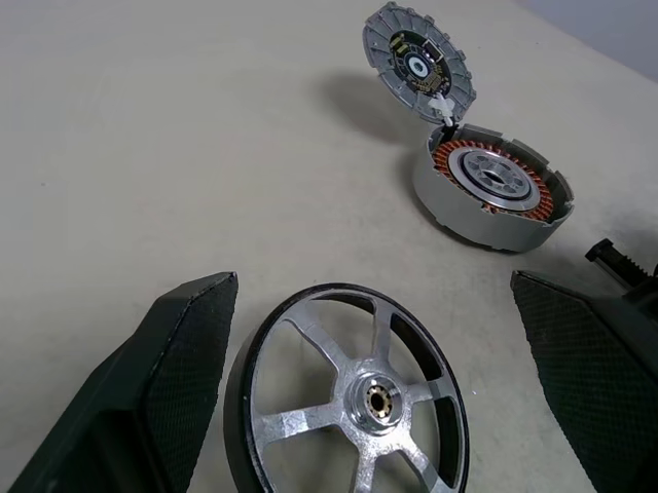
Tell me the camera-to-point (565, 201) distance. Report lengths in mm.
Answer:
206 mm
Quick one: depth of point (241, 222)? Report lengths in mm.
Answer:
172 mm
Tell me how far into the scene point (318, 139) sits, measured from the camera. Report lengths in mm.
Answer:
224 mm
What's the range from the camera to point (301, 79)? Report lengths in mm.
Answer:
259 mm
